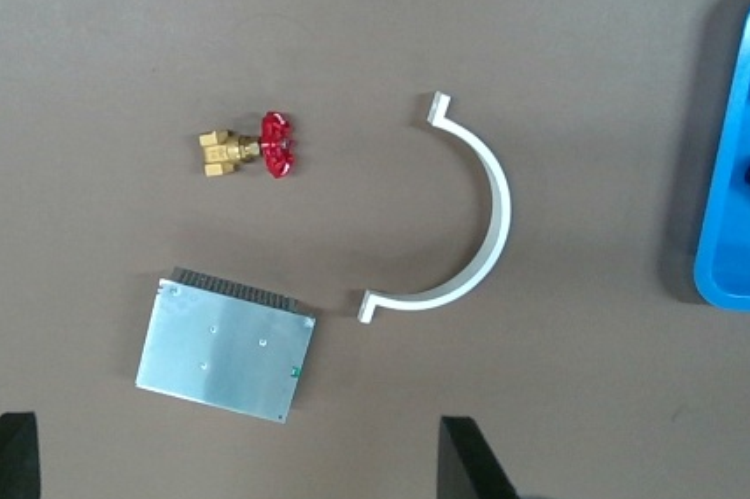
Which direction along the image's vertical axis must the gripper shift to point at the red valve at (x=277, y=128)? -> up
Given the gripper's current pointing direction, how far ahead of the fingertips is the red valve at (x=277, y=128) in centimeters? Digits only. -> 36.4
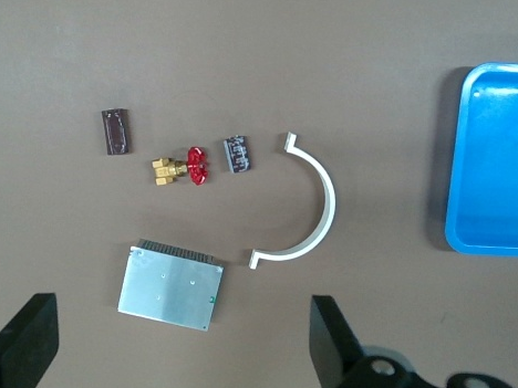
Which direction along the image's vertical axis must the gripper shift to point at the dark maroon capacitor at (x=114, y=118)? -> up
Given the gripper's current pointing direction, how far ahead of the fingertips is the dark maroon capacitor at (x=114, y=118) in centimeters? Digits only. -> 42.2
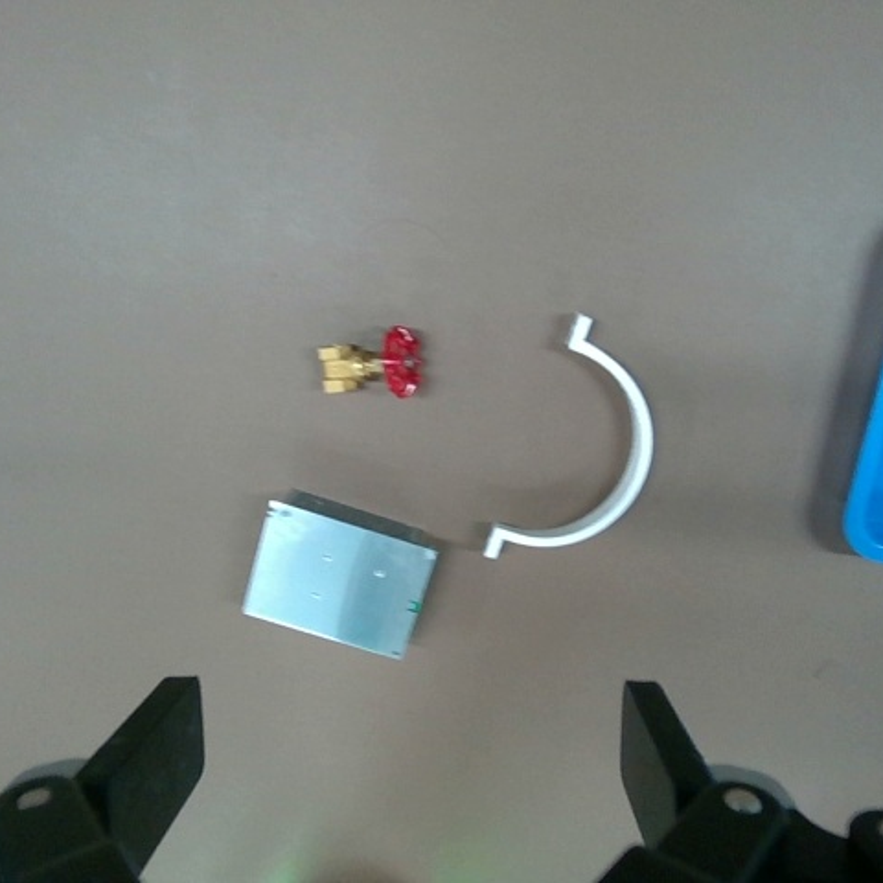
Which direction along the image's vertical axis must the gripper shift to point at the red valve at (x=400, y=348)? -> up
Given the gripper's current pointing direction, how far ahead of the fingertips is the red valve at (x=400, y=348) in centimeters? Digits only. -> 34.9
